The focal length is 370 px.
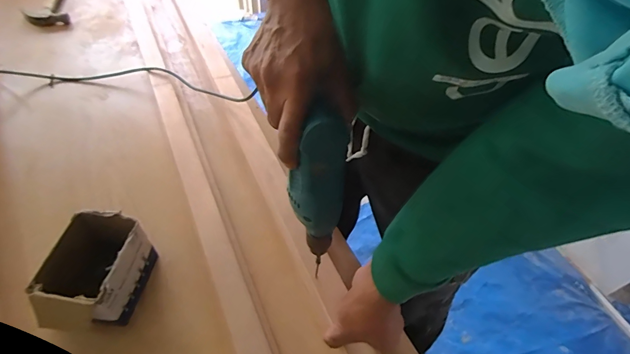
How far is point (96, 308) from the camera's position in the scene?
0.46m

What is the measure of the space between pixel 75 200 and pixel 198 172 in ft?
0.78

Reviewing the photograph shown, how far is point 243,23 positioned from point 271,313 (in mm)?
2170

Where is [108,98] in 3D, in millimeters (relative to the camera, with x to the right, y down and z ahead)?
(-477, -181, 847)

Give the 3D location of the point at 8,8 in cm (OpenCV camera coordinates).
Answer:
(-87.9, -48.5, 105.4)

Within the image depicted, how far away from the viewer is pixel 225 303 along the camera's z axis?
0.54 meters

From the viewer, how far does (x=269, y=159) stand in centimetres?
68.1

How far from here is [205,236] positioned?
58.9 centimetres

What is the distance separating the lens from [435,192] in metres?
0.33

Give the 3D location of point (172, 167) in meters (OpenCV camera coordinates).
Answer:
(-0.286, -0.019, 0.736)

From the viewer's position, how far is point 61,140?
2.552 ft

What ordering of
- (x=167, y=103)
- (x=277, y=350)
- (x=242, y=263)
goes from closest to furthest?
(x=277, y=350) < (x=242, y=263) < (x=167, y=103)

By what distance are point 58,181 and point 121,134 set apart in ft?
0.50

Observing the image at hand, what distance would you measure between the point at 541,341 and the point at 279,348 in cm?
99.1

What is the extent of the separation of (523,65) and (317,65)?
16.0cm

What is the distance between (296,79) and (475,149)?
0.523ft

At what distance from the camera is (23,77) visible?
87.5cm

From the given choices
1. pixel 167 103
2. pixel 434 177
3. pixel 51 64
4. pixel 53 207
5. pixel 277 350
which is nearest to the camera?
pixel 434 177

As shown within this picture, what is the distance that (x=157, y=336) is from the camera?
1.762 feet

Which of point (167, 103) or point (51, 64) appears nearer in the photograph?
point (167, 103)

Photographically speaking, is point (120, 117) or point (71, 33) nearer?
point (120, 117)

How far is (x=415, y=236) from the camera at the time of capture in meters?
0.35

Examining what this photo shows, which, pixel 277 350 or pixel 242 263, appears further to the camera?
pixel 242 263
